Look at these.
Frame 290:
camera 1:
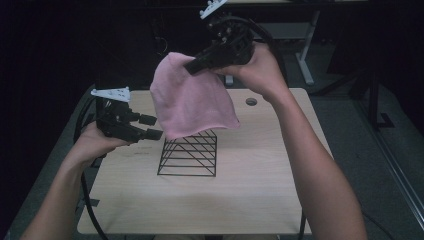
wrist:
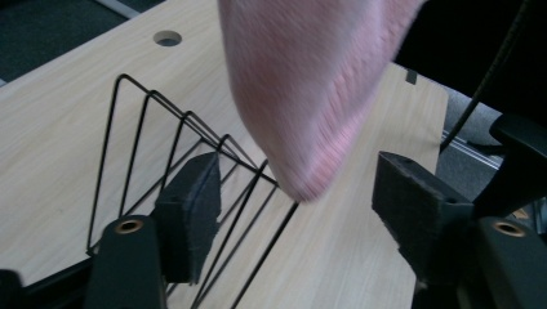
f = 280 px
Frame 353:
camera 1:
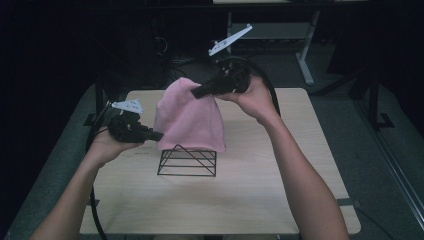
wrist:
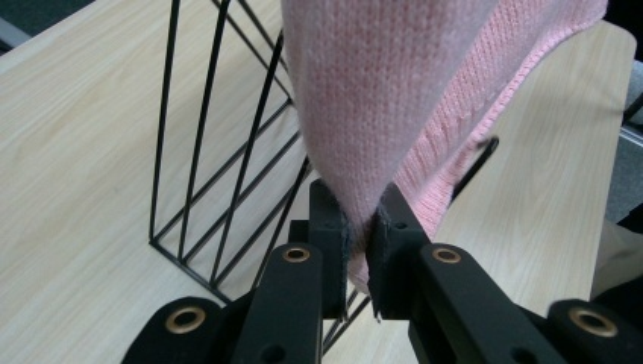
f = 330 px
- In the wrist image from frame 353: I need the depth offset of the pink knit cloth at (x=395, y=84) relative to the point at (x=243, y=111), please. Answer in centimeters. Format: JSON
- {"estimate_cm": -27.0}
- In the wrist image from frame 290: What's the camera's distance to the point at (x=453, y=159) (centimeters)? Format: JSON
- {"estimate_cm": 141.6}
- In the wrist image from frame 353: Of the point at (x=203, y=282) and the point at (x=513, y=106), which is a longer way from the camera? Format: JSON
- {"estimate": "point at (x=513, y=106)"}
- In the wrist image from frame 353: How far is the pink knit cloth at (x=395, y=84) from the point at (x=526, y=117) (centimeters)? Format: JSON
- {"estimate_cm": 38.9}
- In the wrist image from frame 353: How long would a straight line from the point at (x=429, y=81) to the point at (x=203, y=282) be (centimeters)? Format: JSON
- {"estimate_cm": 23.9}
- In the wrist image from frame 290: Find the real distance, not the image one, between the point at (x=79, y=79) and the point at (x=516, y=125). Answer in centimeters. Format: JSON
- {"estimate_cm": 73.8}
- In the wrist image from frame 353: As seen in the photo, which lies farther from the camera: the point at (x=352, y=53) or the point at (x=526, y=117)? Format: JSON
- {"estimate": "point at (x=526, y=117)"}
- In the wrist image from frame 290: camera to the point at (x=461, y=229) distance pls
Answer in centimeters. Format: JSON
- {"estimate_cm": 7.3}
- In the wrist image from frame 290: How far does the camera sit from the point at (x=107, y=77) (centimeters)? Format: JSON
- {"estimate_cm": 42.8}
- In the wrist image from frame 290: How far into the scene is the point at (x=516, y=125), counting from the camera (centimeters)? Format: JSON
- {"estimate_cm": 50.0}
